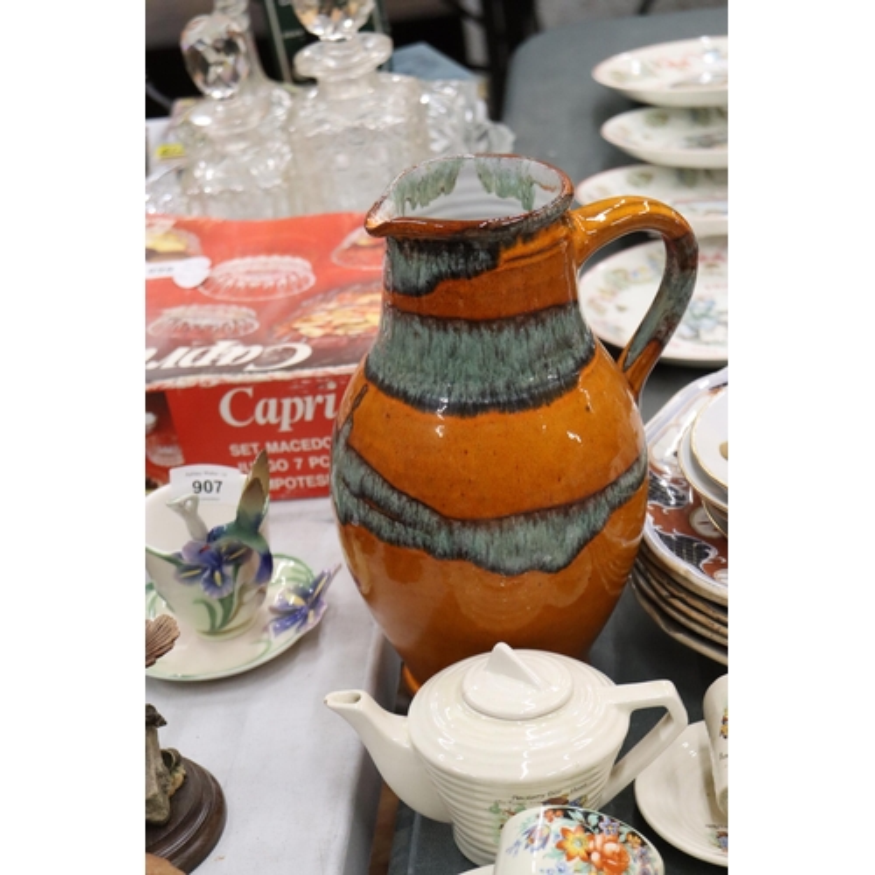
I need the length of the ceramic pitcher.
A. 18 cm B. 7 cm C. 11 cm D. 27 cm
D. 27 cm

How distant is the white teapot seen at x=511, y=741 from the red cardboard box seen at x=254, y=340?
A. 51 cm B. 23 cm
A. 51 cm

